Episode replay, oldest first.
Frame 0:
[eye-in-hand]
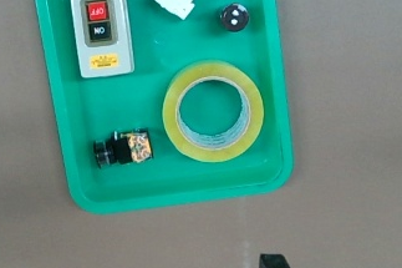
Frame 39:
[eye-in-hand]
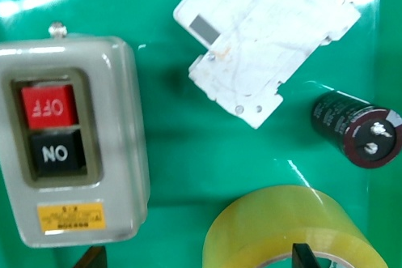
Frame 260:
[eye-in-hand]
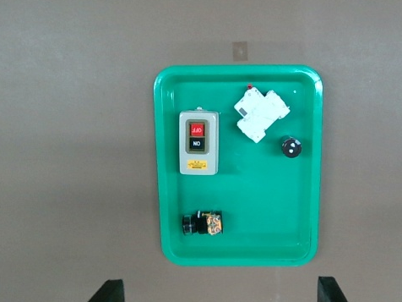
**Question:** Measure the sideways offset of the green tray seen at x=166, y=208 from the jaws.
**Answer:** 11.7 cm to the left to line up with the green tray seen at x=166, y=208.

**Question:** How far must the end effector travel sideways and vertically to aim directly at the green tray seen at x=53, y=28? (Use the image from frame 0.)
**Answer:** Move the gripper 9.9 cm to the left and 9.0 cm up.

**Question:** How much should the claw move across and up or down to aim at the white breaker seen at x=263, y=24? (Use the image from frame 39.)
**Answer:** 3.0 cm to the right and 11.3 cm up to line up with the white breaker seen at x=263, y=24.

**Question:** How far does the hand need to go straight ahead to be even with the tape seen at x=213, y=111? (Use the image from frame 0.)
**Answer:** Roughly 41.5 cm.

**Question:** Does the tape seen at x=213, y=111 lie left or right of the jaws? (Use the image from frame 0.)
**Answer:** I'd say right.

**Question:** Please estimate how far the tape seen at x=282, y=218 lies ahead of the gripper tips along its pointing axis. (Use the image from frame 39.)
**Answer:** About 1.1 cm along the axis.

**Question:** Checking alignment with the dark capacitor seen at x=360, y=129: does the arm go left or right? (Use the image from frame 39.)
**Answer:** Pretty sure it's right.

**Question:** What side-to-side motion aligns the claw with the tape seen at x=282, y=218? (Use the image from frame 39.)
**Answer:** It's 4.5 cm to the right.

